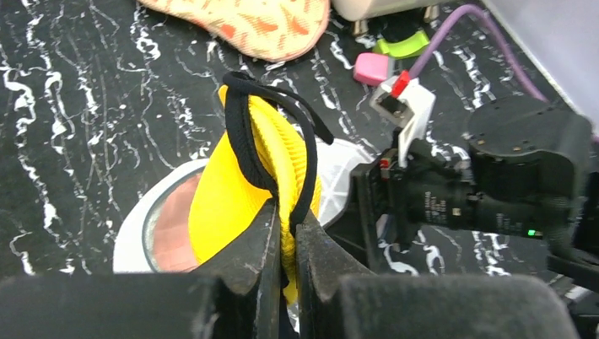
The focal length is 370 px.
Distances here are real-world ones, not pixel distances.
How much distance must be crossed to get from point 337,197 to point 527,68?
386mm

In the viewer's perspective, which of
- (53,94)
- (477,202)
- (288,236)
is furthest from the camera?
(53,94)

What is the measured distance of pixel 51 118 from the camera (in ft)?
1.462

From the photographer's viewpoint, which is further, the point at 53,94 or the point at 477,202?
the point at 53,94

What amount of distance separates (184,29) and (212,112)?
143 millimetres

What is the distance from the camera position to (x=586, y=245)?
246mm

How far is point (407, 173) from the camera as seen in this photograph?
12.42 inches

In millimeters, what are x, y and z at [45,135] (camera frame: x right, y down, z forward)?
(-310, -42, 437)

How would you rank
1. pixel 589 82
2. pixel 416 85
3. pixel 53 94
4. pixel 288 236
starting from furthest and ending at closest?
pixel 589 82 > pixel 53 94 > pixel 416 85 > pixel 288 236

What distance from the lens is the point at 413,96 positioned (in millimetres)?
306

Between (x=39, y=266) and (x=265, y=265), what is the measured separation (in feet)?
1.358

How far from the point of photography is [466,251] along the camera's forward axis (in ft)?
1.484

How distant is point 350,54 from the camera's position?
537 mm

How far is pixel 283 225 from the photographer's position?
12.3 cm

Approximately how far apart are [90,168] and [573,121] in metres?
0.467

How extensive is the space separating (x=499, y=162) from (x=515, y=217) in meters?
0.069

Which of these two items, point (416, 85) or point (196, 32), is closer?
point (416, 85)

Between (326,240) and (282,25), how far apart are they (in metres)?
0.442

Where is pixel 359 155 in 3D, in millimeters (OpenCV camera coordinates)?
(78, -18, 476)

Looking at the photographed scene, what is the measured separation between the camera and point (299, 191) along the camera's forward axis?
5.22 inches

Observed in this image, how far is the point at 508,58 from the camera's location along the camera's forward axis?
56.2 cm

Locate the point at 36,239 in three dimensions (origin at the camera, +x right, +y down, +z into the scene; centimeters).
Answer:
(-29.0, 7.7, 39.5)

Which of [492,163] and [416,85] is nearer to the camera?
[492,163]
